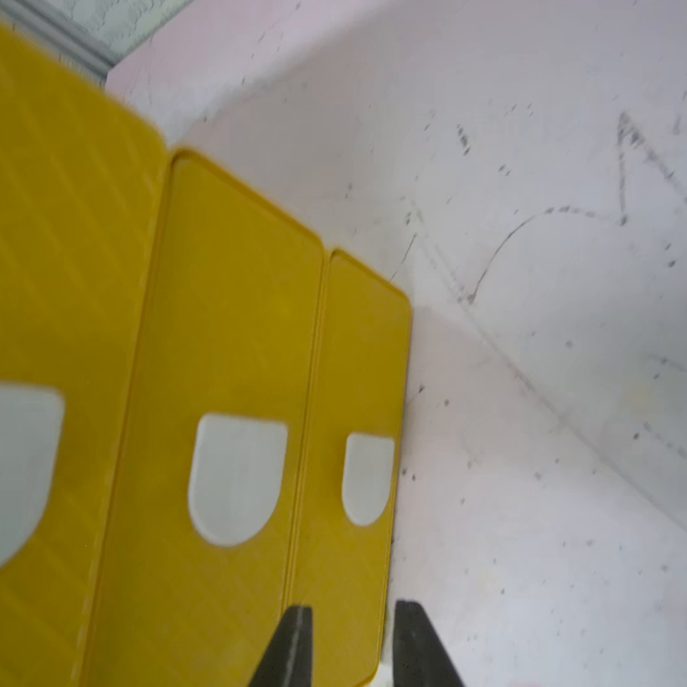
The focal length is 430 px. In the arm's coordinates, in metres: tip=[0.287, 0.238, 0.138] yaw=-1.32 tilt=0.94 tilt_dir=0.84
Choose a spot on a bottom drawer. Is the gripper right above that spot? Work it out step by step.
Bottom drawer: at (361, 350)
Going straight down, the gripper lands at: (520, 569)
Gap right in the image: about -0.048 m
Gap up in the image: about 0.091 m
Image right, in the arm's axes = (cos(yaw), sin(yaw)) = (cos(-1.32), sin(-1.32)) = (0.248, -0.969)
Image up, in the arm's axes = (-sin(yaw), cos(yaw)) = (0.969, 0.248)
Move = gap right * image right + gap up * image up = -0.048 * (0.248, -0.969) + 0.091 * (0.969, 0.248) = (0.076, 0.069) m
New position = tip + move = (0.287, 0.238) + (0.076, 0.069) = (0.363, 0.307) m
Distance to move = sqrt(0.076^2 + 0.069^2) = 0.103 m
Lined up (within 0.02 m)? 0.103 >= 0.02, so no
